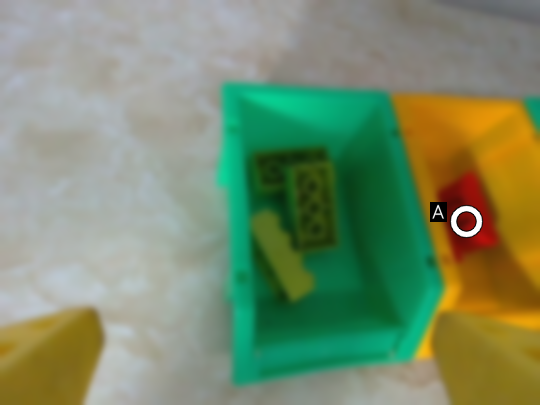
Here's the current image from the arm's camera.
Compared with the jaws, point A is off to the right.
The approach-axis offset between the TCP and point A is 17.4 centimetres.
